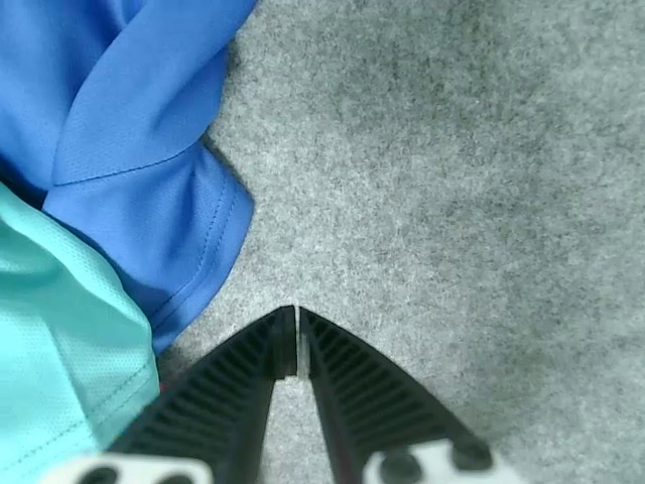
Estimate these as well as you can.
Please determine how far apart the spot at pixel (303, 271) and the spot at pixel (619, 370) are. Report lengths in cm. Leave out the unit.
17.0
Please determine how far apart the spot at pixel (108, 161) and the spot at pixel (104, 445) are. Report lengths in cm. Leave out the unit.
10.3
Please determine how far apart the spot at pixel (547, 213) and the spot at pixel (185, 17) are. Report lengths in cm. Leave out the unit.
16.9
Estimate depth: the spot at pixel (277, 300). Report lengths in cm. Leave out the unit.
21.9
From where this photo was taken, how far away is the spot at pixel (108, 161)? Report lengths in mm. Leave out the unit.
156
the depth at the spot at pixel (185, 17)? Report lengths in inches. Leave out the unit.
6.0
